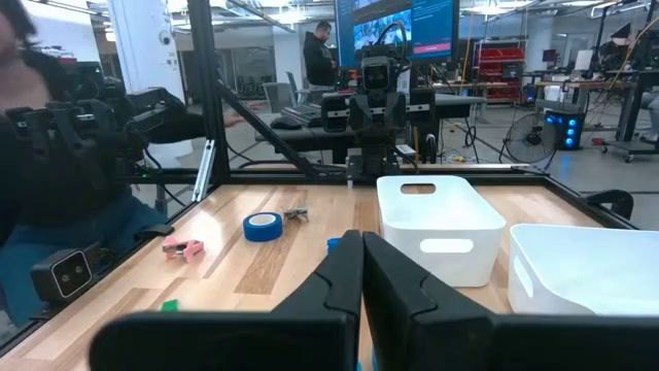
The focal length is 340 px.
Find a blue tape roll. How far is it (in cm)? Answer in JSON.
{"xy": [264, 223], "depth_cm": 53.4}
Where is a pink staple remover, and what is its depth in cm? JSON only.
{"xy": [186, 248], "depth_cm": 47.9}
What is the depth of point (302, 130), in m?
1.08
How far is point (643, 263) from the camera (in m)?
0.35
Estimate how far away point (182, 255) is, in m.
0.49
